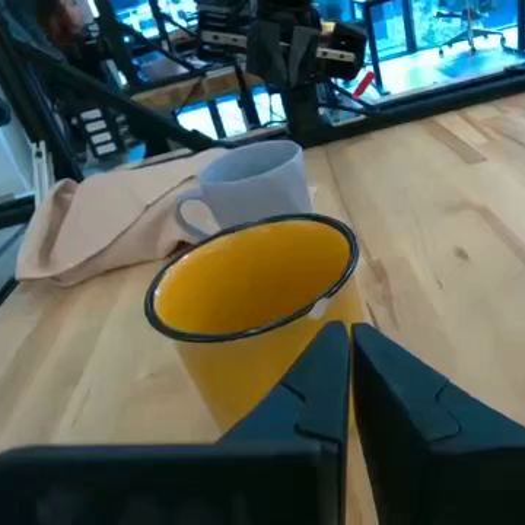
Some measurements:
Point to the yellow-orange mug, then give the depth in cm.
[260, 308], 30.2cm
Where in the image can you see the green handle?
I'd need a view that shows the green handle, and this one doesn't.
